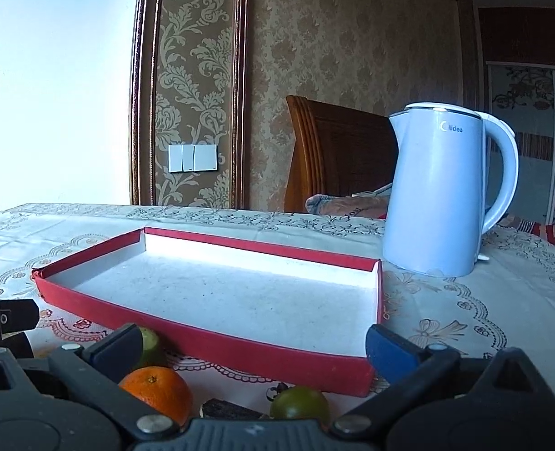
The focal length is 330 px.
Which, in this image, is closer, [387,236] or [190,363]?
[190,363]

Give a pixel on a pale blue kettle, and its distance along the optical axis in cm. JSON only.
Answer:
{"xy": [437, 197], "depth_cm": 41.9}

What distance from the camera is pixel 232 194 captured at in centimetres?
122.3

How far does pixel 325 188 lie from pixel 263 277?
3.377 feet

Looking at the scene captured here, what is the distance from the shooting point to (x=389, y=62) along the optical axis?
1746mm

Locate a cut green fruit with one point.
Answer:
(148, 343)

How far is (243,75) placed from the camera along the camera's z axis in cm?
114.6

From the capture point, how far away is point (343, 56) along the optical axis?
1511 millimetres

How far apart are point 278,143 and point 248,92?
0.260m

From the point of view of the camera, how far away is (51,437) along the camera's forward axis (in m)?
0.041

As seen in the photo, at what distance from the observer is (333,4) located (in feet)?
4.619

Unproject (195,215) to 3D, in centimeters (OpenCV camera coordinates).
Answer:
(-16.7, -2.2, 68.1)

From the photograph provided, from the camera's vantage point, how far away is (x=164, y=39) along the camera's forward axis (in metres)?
0.937

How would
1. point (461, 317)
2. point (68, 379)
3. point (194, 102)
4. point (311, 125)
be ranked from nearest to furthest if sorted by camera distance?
point (68, 379), point (461, 317), point (194, 102), point (311, 125)

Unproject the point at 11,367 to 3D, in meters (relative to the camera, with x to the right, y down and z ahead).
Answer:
(-0.065, 0.034, 0.059)

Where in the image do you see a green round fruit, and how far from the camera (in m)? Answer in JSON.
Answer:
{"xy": [301, 404], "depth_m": 0.164}

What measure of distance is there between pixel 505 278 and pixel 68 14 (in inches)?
50.89

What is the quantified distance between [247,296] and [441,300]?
21.6 cm

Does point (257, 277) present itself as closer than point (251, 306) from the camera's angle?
No

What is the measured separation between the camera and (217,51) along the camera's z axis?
1066 millimetres
